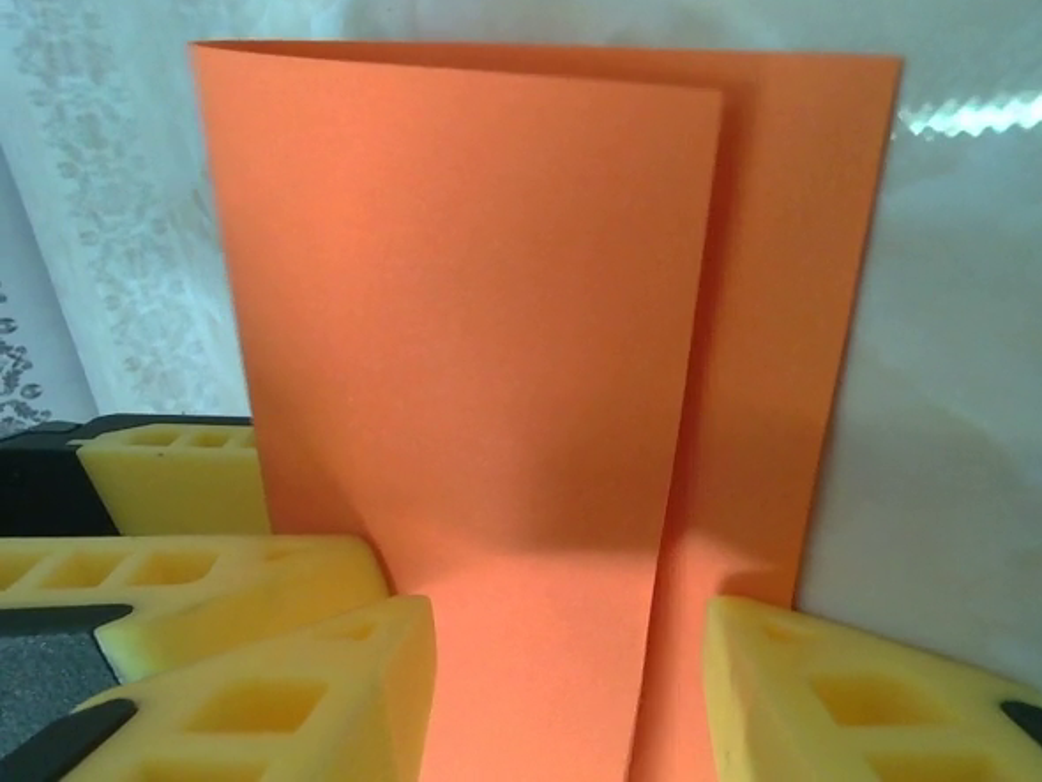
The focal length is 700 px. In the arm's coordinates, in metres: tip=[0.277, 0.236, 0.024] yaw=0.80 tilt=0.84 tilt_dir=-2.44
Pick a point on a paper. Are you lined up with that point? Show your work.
Paper: pixel (465, 226)
Spot straight below the gripper: (589, 615)
Gap right in the image ≈ -0.013 m
Gap up in the image ≈ 0.053 m
Image right, in the arm's axes = (cos(yaw), sin(yaw)) = (cos(0.80), sin(0.80)) = (0.697, 0.717)
Image up, in the arm's axes = (-sin(yaw), cos(yaw)) = (-0.717, 0.697)
Move = gap right * image right + gap up * image up = -0.013 * (0.697, 0.717) + 0.053 * (-0.717, 0.697) = (-0.047, 0.028) m
Goal = tip + move = (0.277, 0.236) + (-0.047, 0.028) = (0.230, 0.264) m
Distance to move = sqrt((-0.047)^2 + 0.028^2) = 0.055 m
Lined up (within 0.02 m)? 0.055 >= 0.02, so no
